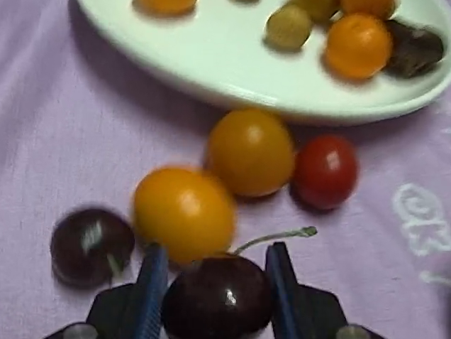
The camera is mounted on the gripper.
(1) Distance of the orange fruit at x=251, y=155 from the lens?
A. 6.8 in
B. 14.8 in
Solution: A
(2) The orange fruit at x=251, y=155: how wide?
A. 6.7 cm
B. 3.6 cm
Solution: B
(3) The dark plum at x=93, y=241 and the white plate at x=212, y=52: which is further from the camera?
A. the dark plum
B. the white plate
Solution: B
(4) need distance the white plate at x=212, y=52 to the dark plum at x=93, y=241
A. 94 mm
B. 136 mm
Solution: B
